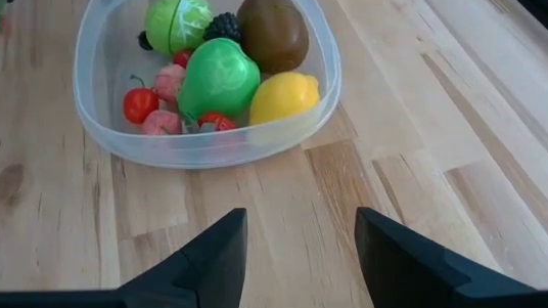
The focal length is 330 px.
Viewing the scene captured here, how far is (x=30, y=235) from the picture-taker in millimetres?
199

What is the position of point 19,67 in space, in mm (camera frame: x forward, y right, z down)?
(268, -205, -70)

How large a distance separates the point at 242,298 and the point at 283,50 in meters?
0.160

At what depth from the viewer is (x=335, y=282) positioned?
19.2cm

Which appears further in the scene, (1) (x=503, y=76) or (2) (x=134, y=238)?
(1) (x=503, y=76)

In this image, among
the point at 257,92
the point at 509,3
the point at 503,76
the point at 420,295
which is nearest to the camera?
the point at 420,295

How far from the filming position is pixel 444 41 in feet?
1.002

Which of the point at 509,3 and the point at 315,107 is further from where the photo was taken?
the point at 509,3

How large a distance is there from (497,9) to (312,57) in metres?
0.213

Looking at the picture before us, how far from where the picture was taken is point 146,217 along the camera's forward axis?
20.8 cm

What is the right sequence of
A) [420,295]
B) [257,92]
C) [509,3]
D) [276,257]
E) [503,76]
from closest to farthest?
[420,295]
[276,257]
[257,92]
[503,76]
[509,3]

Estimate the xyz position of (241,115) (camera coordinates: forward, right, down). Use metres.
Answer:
(0.233, -0.022, -0.027)

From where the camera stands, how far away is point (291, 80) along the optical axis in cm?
21.2

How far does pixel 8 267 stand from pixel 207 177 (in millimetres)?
125

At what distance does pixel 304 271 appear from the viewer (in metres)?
0.195

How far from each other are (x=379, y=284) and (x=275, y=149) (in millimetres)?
134

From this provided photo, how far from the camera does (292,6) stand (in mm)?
240

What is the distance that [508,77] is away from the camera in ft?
0.936

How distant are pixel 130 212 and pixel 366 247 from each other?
0.543ft

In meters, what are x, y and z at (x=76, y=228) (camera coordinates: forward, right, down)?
(0.202, -0.122, 0.046)

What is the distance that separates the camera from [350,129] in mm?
250

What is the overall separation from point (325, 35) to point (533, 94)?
18.0 cm
